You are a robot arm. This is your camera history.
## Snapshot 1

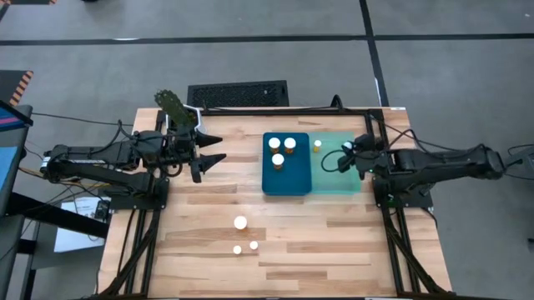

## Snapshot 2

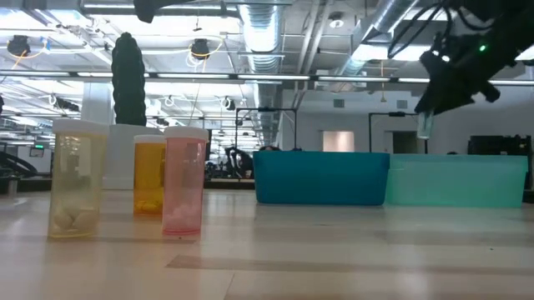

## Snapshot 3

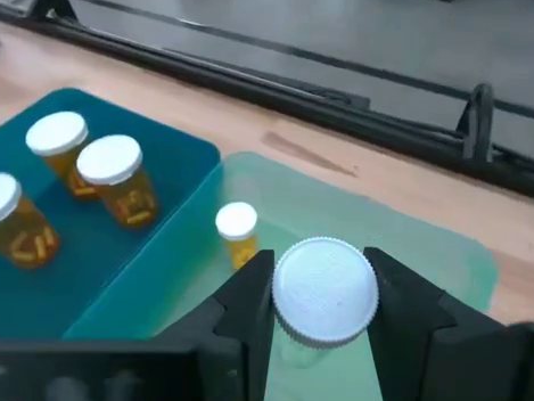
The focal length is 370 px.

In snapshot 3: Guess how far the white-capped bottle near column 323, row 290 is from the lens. 0.089 meters
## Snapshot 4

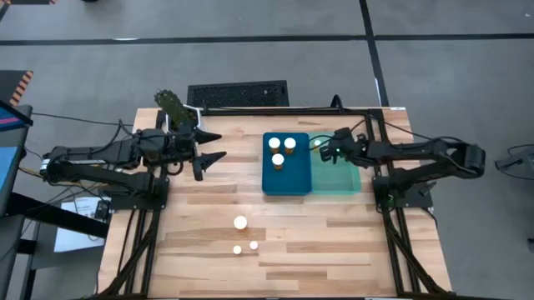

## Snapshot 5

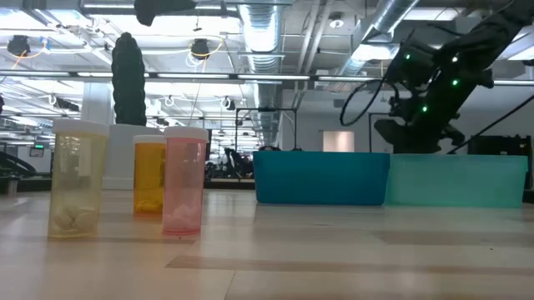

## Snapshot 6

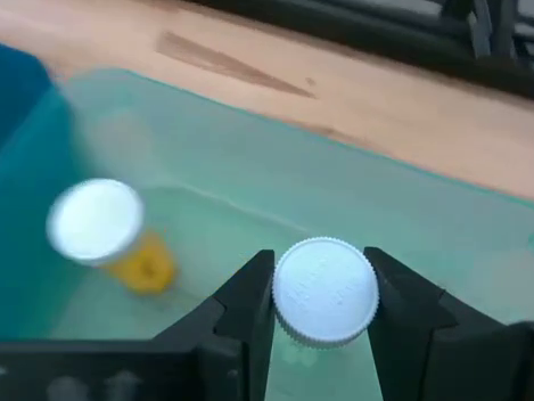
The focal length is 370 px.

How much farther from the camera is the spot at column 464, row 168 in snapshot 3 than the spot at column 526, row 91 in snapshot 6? 0.110 meters
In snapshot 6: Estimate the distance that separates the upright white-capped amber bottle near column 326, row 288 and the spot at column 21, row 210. 0.109 meters
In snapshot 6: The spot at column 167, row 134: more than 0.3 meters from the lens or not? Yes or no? No
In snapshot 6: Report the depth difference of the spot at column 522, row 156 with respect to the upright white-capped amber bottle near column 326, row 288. 0.119 meters
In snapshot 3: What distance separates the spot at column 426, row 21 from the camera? 2.238 meters
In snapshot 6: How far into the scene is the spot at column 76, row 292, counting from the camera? 0.168 meters
